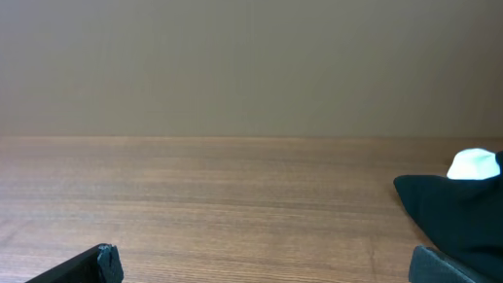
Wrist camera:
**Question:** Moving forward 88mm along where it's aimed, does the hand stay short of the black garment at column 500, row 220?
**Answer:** Yes.

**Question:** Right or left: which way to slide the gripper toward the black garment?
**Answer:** Right.

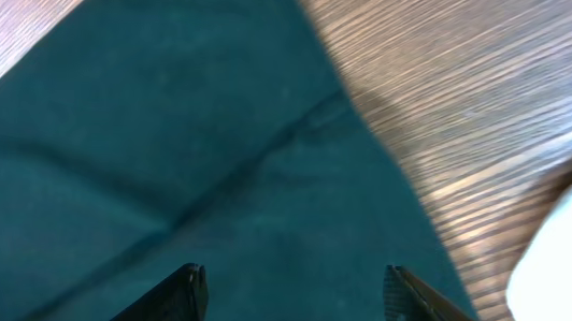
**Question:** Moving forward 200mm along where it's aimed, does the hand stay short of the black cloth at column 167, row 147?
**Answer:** No.

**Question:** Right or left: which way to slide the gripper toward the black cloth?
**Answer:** Left.

